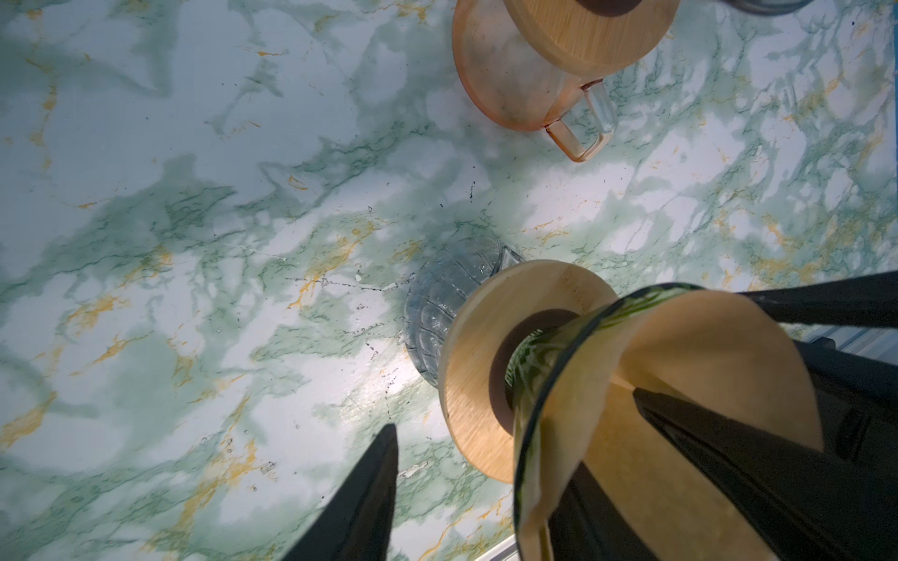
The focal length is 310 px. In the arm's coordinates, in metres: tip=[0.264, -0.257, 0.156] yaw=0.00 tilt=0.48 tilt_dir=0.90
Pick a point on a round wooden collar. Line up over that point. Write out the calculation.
Round wooden collar: at (538, 295)
Going straight down, the gripper lands at: (465, 441)
Error right in the picture ≈ 0.046 m
Error up in the picture ≈ 0.031 m
Picture right, in the arm's axes = (cos(yaw), sin(yaw)) = (cos(0.00), sin(0.00)) = (1.000, 0.000)
Picture up, in the arm's axes = (-sin(yaw), cos(yaw)) = (0.000, 1.000)
Move = error right * picture right + error up * picture up = 0.046 * (1.000, 0.000) + 0.031 * (0.000, 1.000) = (0.046, 0.031) m
Goal = tip + move = (0.264, -0.257) + (0.046, 0.031) = (0.310, -0.226) m
Length of the move = sqrt(0.046^2 + 0.031^2) = 0.055 m
Lined up to begin with (within 0.02 m)? 0.055 >= 0.02, so no
